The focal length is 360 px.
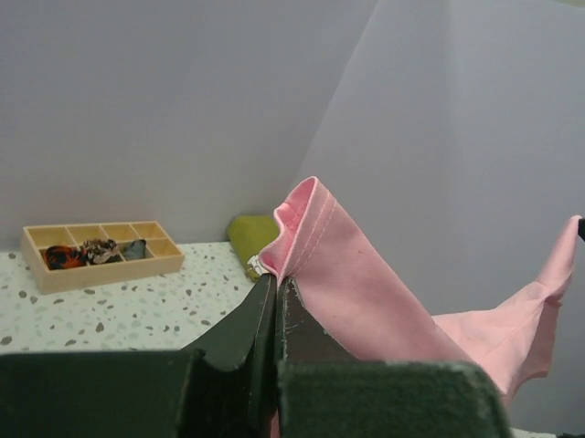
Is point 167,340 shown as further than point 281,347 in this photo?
Yes

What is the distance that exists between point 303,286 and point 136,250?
0.79 metres

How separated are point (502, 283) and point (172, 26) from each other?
925mm

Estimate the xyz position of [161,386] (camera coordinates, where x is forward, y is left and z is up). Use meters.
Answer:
(0.031, 0.012, -0.015)

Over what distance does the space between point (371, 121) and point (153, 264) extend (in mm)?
717

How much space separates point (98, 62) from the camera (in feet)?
2.26

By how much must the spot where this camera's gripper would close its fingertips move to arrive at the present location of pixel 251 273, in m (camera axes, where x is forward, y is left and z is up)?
(0.880, 0.126, -0.124)

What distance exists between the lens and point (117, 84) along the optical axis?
2.398ft

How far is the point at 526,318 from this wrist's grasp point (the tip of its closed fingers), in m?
0.28

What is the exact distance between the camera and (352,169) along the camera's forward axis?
3.601 feet

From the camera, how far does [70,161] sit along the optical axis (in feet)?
2.48

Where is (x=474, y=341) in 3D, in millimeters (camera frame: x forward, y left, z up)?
(302, -151, -103)

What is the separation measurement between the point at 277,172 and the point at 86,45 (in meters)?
0.64

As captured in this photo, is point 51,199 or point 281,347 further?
point 51,199

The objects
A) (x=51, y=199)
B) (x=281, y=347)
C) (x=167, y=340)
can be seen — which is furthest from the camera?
(x=51, y=199)

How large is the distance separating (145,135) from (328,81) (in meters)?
0.57

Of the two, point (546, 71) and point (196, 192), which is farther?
point (196, 192)

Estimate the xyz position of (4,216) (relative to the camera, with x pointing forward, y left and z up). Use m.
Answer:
(0.732, 0.611, 0.011)

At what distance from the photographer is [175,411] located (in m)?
0.03

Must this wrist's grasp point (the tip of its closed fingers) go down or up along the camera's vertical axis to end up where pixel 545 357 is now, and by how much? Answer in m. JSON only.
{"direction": "down", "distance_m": 0.100}

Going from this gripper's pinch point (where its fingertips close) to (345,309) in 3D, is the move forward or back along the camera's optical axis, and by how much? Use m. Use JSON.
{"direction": "forward", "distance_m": 0.026}

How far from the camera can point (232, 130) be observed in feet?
3.21

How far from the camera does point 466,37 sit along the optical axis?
86.2 cm

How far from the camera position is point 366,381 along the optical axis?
0.105ft

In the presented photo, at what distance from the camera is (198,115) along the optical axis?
890 millimetres

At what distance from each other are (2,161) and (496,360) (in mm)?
860

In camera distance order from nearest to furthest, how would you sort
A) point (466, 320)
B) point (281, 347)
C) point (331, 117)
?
1. point (281, 347)
2. point (466, 320)
3. point (331, 117)
